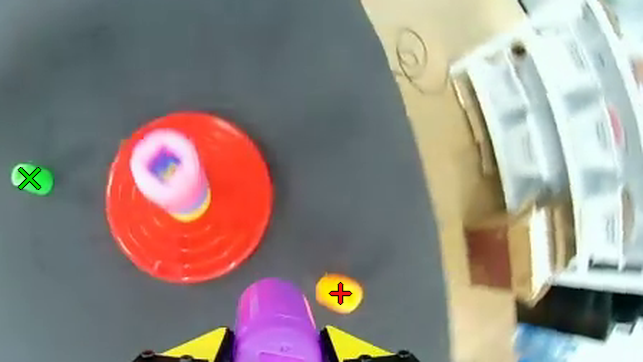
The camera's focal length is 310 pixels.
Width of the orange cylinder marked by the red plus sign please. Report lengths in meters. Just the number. 0.04
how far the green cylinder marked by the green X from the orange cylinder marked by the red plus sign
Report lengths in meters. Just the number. 0.34
